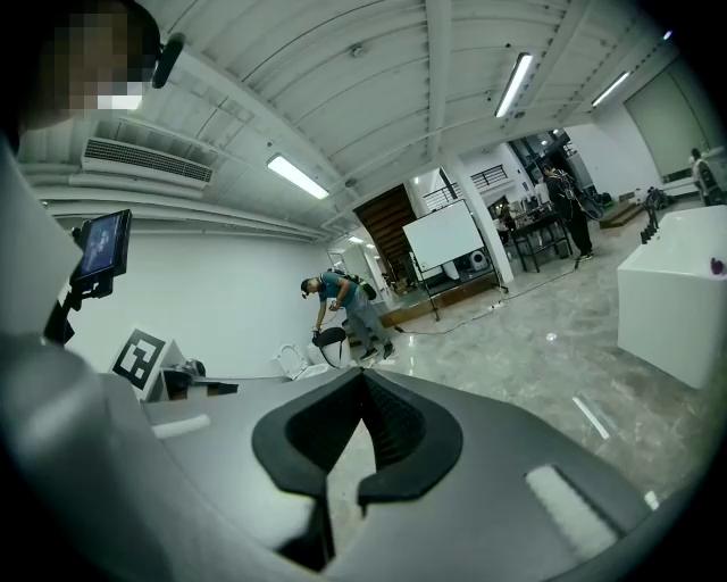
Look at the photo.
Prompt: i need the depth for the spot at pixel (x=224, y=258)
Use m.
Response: 1.9 meters

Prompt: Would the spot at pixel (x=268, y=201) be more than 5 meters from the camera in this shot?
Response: no

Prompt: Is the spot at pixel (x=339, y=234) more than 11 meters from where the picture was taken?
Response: no

